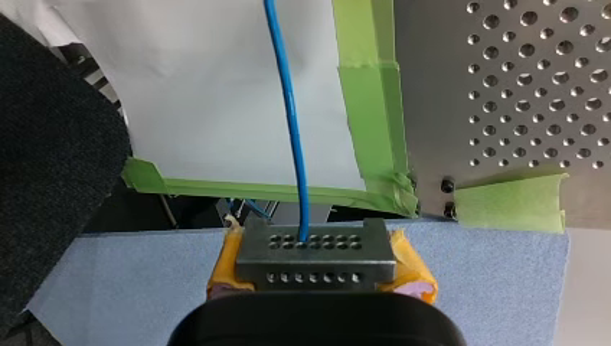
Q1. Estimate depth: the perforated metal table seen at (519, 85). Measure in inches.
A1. 11.0 in.

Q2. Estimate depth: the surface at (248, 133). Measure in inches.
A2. 15.5 in.

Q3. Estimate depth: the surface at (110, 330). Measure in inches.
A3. 22.5 in.

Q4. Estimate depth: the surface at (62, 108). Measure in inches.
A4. 16.6 in.

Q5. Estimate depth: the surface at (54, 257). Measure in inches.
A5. 15.1 in.

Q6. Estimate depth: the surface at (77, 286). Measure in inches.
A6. 20.6 in.

